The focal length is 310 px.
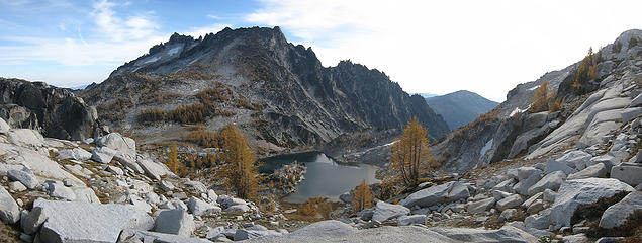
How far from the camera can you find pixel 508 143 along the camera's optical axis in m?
55.6

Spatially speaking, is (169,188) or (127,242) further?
(169,188)

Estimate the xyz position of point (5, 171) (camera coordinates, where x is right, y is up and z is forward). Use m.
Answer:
(-14.24, -2.26, 13.92)

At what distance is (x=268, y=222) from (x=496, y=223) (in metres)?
14.2

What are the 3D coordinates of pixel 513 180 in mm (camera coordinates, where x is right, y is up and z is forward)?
(12947, -3986, 20781)

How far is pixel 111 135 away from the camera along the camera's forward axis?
1170 inches

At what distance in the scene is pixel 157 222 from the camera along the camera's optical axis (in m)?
14.3

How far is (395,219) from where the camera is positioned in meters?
20.8

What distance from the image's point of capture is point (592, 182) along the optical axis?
12922 millimetres

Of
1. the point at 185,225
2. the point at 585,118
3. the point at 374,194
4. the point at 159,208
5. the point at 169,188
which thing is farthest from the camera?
the point at 374,194

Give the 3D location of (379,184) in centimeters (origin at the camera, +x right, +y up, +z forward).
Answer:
(1399, -1508, 7356)

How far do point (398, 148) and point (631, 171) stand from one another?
3553cm

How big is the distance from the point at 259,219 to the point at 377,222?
900cm

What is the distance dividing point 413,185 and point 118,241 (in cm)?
3249

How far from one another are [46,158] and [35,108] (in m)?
84.4

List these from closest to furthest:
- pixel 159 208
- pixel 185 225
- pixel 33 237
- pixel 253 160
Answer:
pixel 33 237
pixel 185 225
pixel 159 208
pixel 253 160

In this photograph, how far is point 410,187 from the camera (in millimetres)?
36562

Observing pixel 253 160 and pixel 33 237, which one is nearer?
pixel 33 237

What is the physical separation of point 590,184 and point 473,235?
18.5 feet

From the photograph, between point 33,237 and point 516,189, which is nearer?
point 33,237

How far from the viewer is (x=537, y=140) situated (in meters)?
42.3

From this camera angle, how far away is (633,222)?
388 inches

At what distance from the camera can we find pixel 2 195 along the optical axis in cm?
1135
